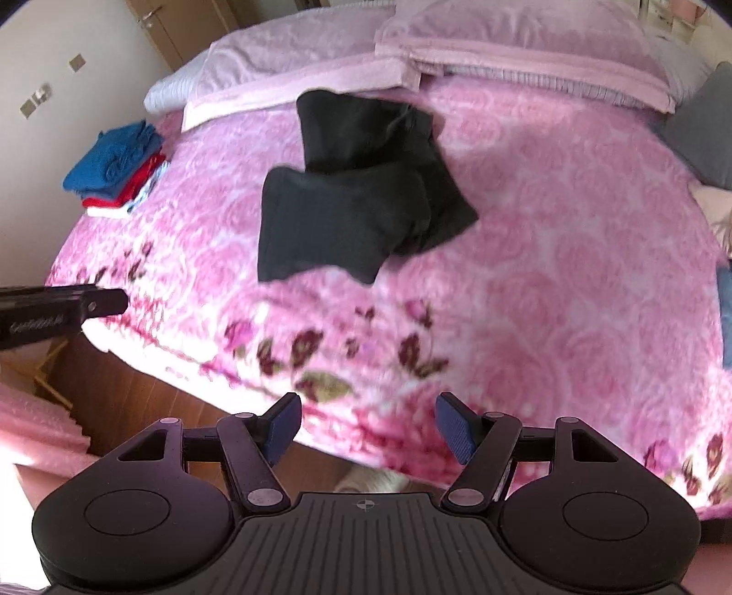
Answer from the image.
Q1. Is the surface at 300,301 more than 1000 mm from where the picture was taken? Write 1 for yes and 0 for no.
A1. 0

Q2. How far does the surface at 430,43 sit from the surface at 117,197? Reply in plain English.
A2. About 858 mm apart.

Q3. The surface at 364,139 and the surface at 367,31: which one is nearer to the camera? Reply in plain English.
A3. The surface at 364,139 is the nearer one.

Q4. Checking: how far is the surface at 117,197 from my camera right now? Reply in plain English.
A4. It's 677 mm away.

